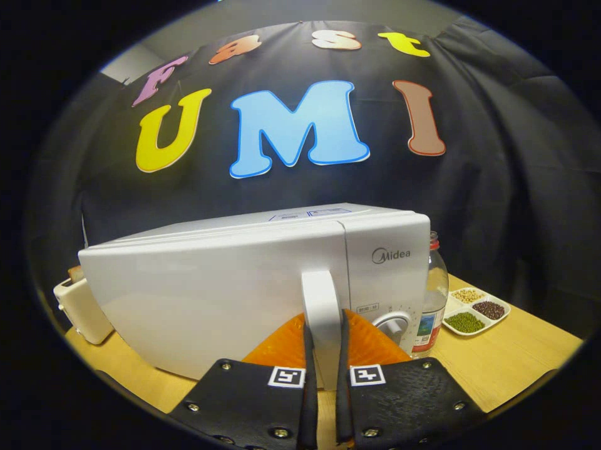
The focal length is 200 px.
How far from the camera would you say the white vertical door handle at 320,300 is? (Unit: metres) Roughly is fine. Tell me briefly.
From the lens, the white vertical door handle at 320,300 is about 0.11 m away.
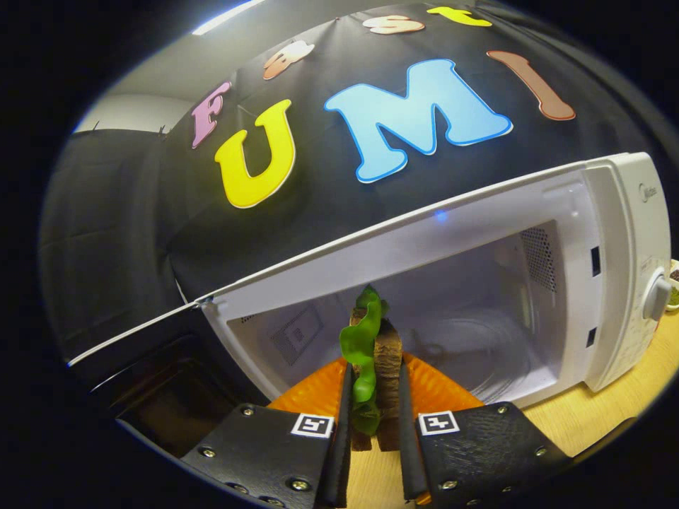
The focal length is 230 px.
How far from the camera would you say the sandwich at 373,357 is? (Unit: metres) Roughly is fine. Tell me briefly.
From the lens, the sandwich at 373,357 is about 0.11 m away.
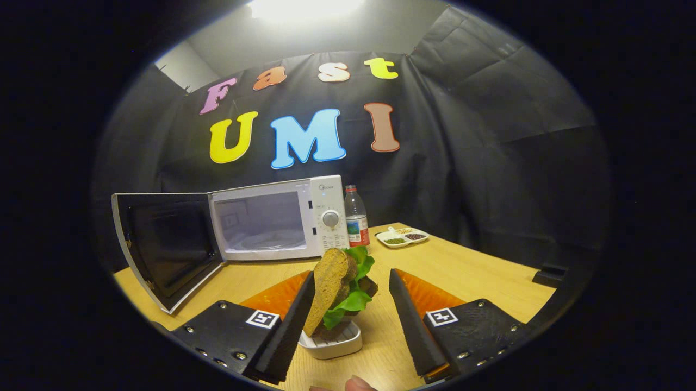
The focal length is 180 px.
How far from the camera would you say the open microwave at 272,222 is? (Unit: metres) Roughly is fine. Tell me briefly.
From the lens, the open microwave at 272,222 is about 0.46 m away.
